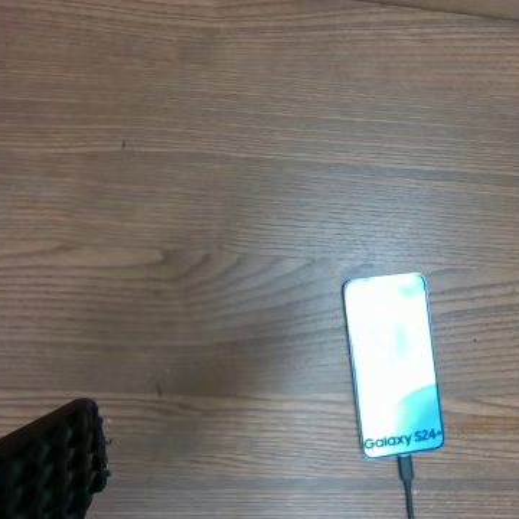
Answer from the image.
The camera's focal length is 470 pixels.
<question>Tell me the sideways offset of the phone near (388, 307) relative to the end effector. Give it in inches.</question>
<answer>2.1in to the right, roughly.</answer>
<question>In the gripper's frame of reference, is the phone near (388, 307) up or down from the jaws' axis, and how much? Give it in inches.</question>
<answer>Go 6.0in down.</answer>
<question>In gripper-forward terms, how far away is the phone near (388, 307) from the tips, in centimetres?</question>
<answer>Roughly 28.9cm.</answer>
